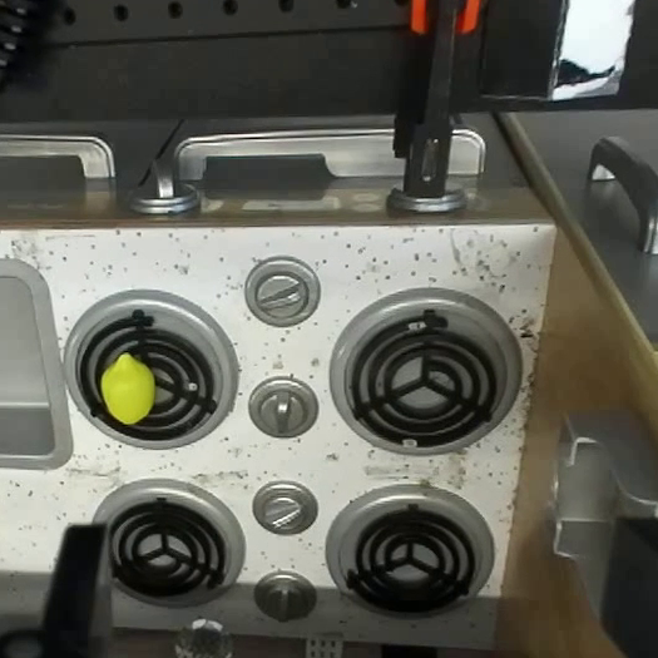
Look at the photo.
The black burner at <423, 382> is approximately 10 cm in width.
